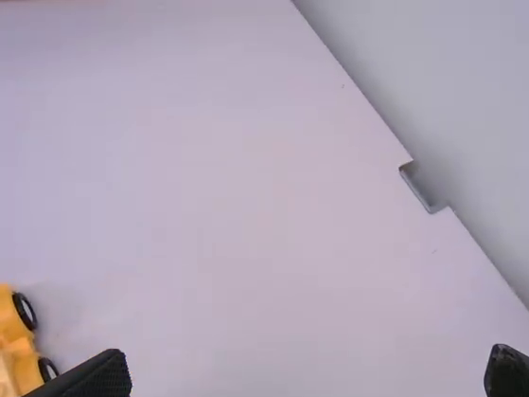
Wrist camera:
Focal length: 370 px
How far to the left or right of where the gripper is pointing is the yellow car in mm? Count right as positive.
-168

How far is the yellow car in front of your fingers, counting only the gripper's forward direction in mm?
91

